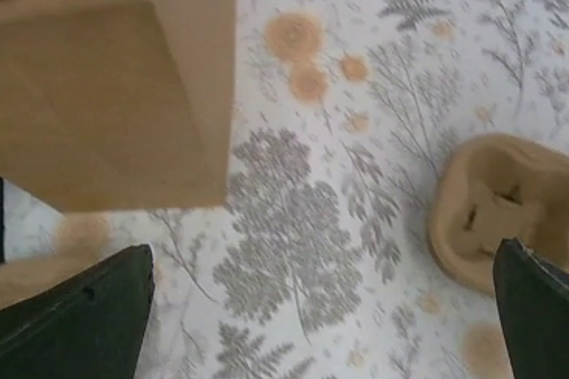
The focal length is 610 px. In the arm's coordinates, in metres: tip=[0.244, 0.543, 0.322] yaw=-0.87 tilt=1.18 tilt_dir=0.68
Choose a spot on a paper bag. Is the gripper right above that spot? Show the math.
Paper bag: at (61, 41)
Spot straight below the gripper: (306, 334)
Error right in the image ≈ -0.084 m
Error up in the image ≈ 0.074 m
Image right, in the arm's axes = (cos(yaw), sin(yaw)) = (cos(-0.87), sin(-0.87)) = (0.645, -0.764)
Image up, in the arm's axes = (-sin(yaw), cos(yaw)) = (0.764, 0.645)
Move = error right × image right + error up × image up = -0.084 × (0.645, -0.764) + 0.074 × (0.764, 0.645) = (0.002, 0.112) m
Goal = tip + move = (0.244, 0.543) + (0.002, 0.112) = (0.246, 0.655) m
Length of the move = √(0.002² + 0.112²) = 0.112 m
Lined up (within 0.02 m)? 0.112 ≥ 0.02, so no
